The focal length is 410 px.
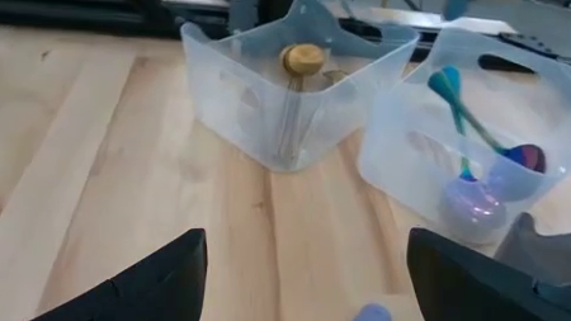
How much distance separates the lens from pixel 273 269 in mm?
266

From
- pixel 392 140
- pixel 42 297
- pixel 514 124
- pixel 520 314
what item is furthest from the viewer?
pixel 514 124

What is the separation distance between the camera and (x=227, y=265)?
262 mm

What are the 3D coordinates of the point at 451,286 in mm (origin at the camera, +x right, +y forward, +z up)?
(35, 86, -26)

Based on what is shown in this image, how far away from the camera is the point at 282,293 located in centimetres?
25.3

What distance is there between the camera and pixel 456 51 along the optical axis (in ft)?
1.38

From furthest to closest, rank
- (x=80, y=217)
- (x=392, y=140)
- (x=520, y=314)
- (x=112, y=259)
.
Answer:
1. (x=392, y=140)
2. (x=80, y=217)
3. (x=112, y=259)
4. (x=520, y=314)

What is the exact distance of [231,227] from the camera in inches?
11.28

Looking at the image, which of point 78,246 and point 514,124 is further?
point 514,124

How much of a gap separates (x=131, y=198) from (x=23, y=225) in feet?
0.23

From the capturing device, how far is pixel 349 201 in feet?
1.06

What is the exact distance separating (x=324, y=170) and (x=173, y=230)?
0.14 meters

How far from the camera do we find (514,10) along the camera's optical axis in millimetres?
3369

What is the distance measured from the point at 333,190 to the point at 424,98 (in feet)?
0.51

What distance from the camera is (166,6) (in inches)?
18.63

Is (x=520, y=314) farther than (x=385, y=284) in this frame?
No

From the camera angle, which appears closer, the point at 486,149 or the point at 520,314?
the point at 520,314

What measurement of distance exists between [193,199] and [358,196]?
0.13 meters

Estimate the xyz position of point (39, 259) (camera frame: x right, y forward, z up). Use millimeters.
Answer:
(-151, 245, -61)

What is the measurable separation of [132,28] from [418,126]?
13.79 inches

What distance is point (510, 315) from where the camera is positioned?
0.07 metres

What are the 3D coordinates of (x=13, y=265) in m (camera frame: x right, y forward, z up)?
(-0.164, 0.239, -0.063)

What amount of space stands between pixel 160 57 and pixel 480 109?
1.160 feet
